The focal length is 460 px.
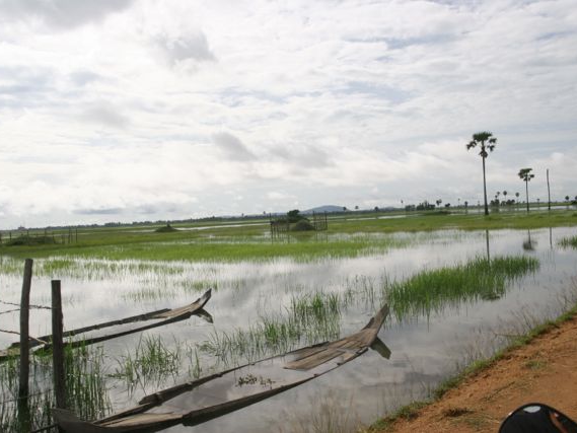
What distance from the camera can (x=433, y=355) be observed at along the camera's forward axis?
7.70 metres

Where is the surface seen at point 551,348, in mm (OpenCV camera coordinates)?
(3940, 1979, 6861)

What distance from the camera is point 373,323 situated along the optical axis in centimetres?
895

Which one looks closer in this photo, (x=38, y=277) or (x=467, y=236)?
(x=38, y=277)

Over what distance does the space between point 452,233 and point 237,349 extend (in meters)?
25.8

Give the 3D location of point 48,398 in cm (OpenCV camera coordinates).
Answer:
(-348, 263, 674)

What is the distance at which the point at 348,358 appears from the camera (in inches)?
297

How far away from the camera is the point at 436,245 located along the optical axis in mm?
23766

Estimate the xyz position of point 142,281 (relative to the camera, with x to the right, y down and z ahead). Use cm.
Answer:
(-540, 241, 1719)

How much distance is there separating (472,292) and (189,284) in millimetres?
9032

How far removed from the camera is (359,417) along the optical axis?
5.70 meters

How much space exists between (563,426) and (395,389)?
13.1 ft

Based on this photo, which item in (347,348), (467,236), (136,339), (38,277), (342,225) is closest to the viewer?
(347,348)

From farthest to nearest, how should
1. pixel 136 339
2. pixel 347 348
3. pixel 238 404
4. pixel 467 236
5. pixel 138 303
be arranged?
pixel 467 236
pixel 138 303
pixel 136 339
pixel 347 348
pixel 238 404

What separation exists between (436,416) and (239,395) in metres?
2.61

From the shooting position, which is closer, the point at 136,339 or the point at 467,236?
the point at 136,339

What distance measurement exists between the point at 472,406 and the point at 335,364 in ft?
8.22

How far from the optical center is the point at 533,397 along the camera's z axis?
5270 millimetres

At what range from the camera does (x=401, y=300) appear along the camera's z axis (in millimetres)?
11299

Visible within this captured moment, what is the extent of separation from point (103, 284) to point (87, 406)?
36.8 feet

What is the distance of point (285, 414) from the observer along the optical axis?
604 centimetres

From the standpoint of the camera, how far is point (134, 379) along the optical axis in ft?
24.4

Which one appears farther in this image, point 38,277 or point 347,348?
point 38,277
